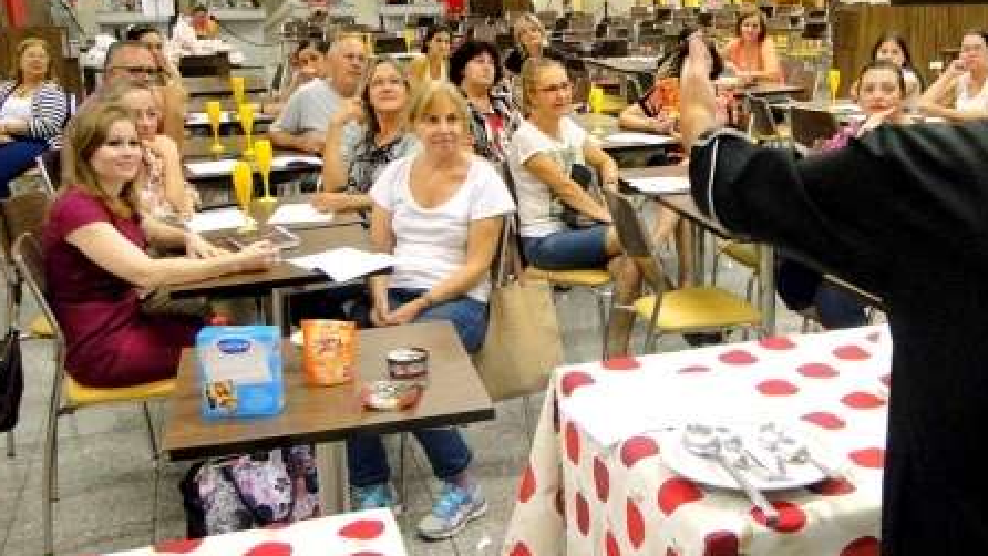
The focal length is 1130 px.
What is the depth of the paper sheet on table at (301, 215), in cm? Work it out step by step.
Opposite edges: (270, 217), (333, 217)
Real size across the view ≈ 22.0 cm
Size in the image = 333 - 270 = 63 px
Distance from the camera = focal length * real size / size in the image = 1130 * 22.0 / 63 = 394.6 cm
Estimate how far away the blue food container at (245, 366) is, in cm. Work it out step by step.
Opposite edges: (239, 325), (239, 418)
Real size across the view ≈ 17.5 cm
Size in the image = 418 - 325 = 93 px
Distance from the camera = focal length * real size / size in the image = 1130 * 17.5 / 93 = 212.6 cm
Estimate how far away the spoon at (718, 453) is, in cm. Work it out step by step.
Opposite edges: (682, 431), (778, 519)
Real size across the view ≈ 19.4 cm
Size in the image = sqrt((778 - 682)^2 + (519 - 431)^2) = 130 px
Distance from the camera = focal length * real size / size in the image = 1130 * 19.4 / 130 = 168.6 cm
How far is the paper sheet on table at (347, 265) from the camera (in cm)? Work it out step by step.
Opposite edges: (288, 260), (393, 264)
Real size across the view ≈ 30.2 cm
Size in the image = sqrt((393 - 288)^2 + (264 - 260)^2) = 105 px
Distance from the camera = focal length * real size / size in the image = 1130 * 30.2 / 105 = 325.0 cm
